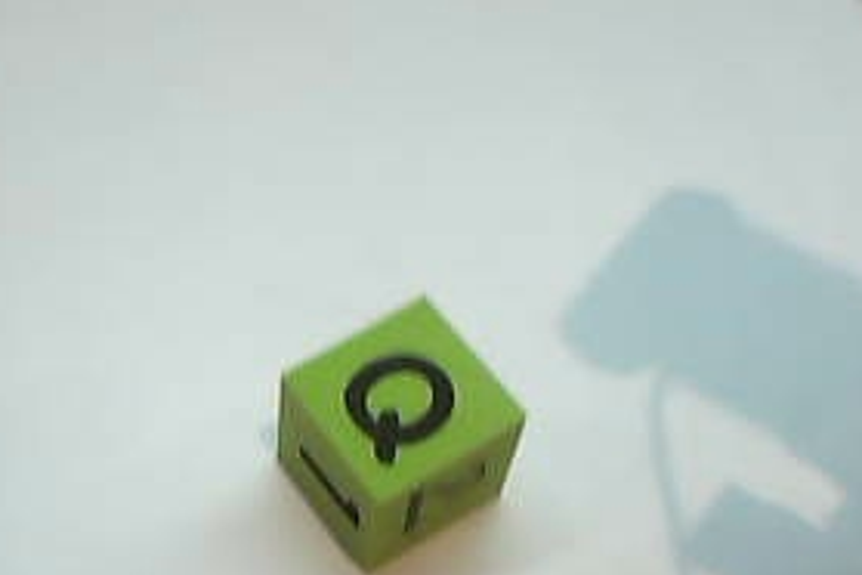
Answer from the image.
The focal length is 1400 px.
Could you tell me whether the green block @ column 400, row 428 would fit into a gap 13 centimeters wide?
yes

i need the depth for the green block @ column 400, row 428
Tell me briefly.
39.6 centimeters, roughly.

